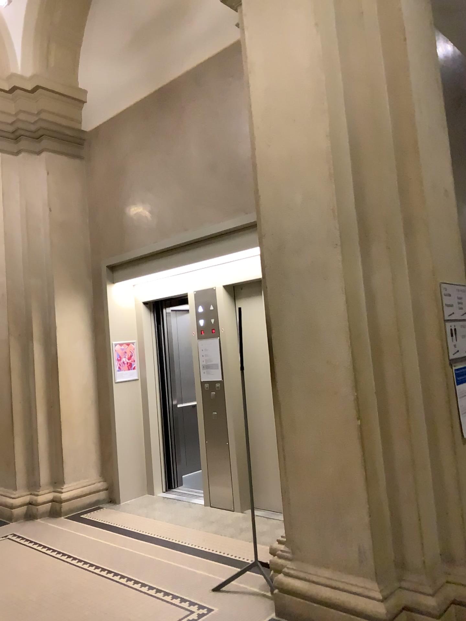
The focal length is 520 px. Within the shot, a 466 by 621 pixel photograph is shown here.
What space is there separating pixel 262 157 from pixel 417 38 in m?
1.14

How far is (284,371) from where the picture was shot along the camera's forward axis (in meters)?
3.02

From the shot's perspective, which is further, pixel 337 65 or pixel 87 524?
pixel 87 524

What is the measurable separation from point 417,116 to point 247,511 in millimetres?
3668

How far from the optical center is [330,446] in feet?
9.36

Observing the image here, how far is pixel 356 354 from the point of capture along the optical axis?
280 cm

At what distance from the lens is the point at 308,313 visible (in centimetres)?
294

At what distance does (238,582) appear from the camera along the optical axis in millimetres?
3426

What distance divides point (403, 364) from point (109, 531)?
10.4 feet

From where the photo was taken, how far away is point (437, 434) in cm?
285

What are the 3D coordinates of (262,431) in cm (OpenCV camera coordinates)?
(28, 119, 480)

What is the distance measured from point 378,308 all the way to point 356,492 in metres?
0.99

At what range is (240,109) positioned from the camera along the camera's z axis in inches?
175

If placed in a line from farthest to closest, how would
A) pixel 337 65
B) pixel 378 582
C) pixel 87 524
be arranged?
1. pixel 87 524
2. pixel 337 65
3. pixel 378 582

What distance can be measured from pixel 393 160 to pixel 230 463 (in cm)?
317

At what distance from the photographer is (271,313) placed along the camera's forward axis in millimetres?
3111

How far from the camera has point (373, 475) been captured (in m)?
2.78

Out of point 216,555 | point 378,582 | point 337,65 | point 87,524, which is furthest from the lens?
point 87,524

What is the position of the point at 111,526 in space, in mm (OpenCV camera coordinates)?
(-1105, 2045, 4742)

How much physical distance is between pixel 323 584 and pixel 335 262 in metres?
1.74

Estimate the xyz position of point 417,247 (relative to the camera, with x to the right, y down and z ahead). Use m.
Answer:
(1.03, -0.31, 2.86)

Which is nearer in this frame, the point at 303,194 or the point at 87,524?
the point at 303,194

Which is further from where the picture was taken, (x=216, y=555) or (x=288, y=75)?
(x=216, y=555)
